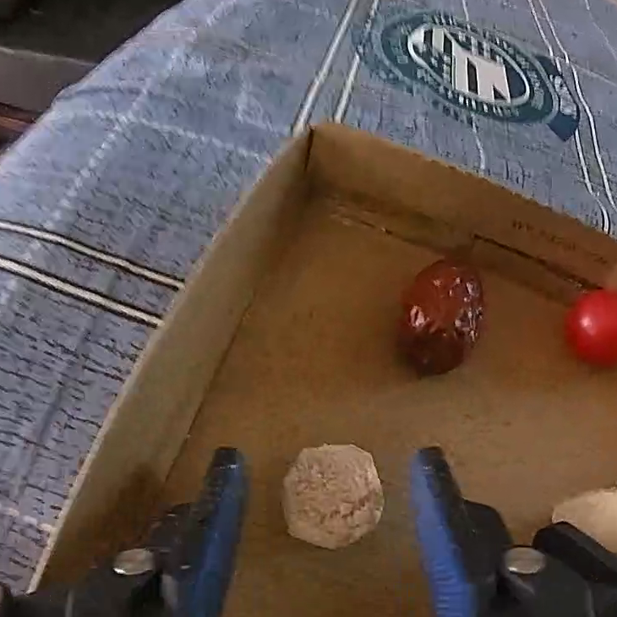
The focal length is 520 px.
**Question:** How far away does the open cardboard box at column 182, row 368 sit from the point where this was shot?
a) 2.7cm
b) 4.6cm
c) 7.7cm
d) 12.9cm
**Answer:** d)

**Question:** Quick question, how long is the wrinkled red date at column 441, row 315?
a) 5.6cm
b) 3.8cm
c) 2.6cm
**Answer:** b)

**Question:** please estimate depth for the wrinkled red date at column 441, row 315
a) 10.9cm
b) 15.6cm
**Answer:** b)

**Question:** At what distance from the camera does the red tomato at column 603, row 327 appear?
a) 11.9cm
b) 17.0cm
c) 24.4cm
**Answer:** b)

